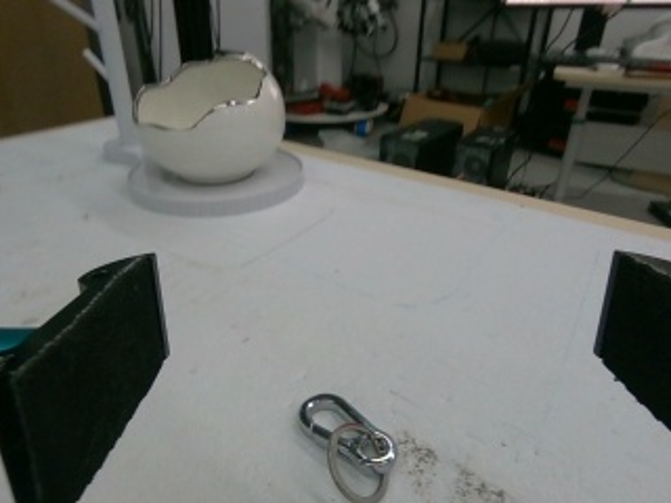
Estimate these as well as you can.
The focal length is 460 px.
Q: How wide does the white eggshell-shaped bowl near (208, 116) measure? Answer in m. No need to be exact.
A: I'd put it at 0.12m.
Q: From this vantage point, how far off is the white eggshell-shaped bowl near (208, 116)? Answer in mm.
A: That's 357mm.
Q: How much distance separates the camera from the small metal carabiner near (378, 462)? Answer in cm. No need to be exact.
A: That's 18cm.
